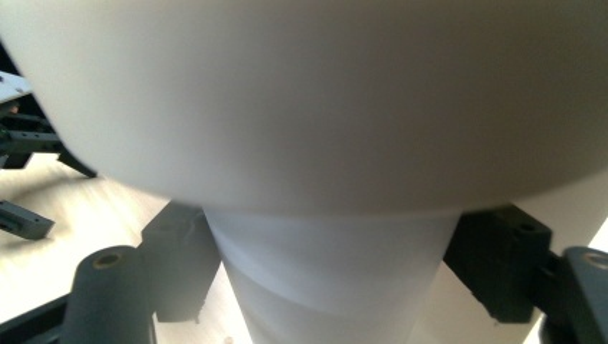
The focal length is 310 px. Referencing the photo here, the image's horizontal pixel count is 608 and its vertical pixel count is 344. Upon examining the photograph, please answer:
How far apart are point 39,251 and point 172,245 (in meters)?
0.27

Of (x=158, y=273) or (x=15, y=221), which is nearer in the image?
(x=158, y=273)

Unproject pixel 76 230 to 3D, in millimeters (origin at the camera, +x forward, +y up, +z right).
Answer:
(283, -53, -208)

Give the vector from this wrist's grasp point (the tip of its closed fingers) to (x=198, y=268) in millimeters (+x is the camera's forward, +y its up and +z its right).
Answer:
(-36, -15, -34)

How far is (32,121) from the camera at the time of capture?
304 mm

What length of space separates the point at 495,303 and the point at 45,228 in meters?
0.32

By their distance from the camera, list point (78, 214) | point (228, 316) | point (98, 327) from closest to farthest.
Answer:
1. point (98, 327)
2. point (228, 316)
3. point (78, 214)

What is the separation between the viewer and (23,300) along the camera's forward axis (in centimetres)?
21.9

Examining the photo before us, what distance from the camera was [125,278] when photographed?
0.06m

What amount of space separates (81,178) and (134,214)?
106mm

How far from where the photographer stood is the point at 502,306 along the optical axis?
0.232 feet

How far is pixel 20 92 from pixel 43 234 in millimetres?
124

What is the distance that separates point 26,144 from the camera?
28.9cm

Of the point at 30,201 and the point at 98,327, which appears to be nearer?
the point at 98,327

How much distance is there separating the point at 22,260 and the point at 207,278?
0.875 ft

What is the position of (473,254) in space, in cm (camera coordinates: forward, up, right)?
(7.8, -2.1, 4.3)

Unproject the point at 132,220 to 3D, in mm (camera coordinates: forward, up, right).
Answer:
(297, -45, -163)

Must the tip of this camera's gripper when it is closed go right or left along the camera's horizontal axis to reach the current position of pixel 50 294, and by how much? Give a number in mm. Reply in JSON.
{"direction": "left", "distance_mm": 192}

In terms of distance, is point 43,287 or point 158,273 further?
point 43,287

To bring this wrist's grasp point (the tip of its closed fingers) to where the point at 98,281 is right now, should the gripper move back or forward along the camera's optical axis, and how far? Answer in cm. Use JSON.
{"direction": "back", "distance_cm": 5.6}

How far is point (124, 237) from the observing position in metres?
0.28

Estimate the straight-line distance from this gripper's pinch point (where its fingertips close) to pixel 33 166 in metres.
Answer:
0.42

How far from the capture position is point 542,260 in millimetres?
67

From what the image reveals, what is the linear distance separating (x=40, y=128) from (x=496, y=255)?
0.40m

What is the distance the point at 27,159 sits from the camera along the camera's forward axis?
303mm

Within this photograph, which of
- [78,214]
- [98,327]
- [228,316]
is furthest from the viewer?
[78,214]

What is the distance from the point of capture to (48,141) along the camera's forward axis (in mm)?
305
